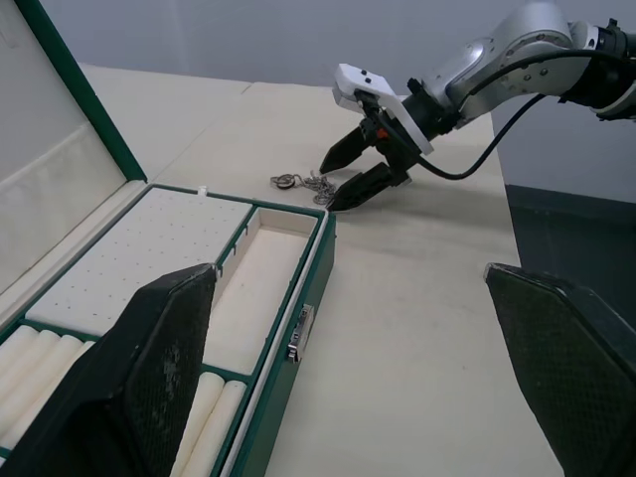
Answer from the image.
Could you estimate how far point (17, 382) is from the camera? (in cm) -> 20.3 cm
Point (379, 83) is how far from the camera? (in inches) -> 13.2 in
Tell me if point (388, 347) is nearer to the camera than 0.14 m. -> nope
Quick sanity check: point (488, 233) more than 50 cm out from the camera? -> nope
